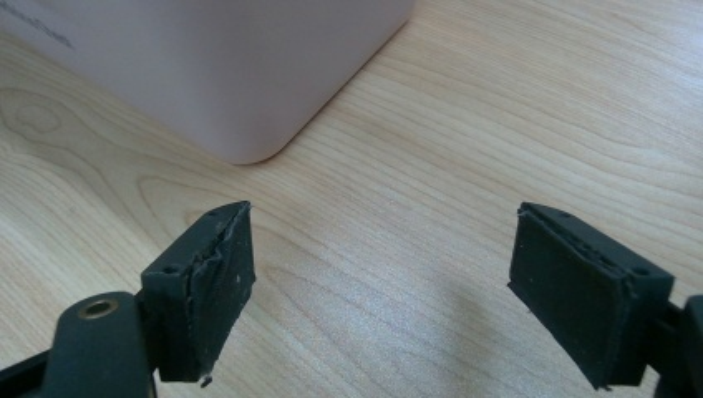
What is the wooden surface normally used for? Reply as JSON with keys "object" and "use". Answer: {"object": "table", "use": "supporting things placed on it"}
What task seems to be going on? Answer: Unclear; perhaps getting ready to grasp something
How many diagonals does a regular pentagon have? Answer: Five diagonals
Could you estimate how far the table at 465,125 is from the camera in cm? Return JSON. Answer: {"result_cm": 16.3}
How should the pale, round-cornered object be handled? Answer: Grip it gently and evenly so its smooth surface doesn't get scratched or slip.
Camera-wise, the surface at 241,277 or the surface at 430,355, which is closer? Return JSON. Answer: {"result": "surface at 241,277"}
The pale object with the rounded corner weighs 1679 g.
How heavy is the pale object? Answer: The pale object weighs 1679 g.
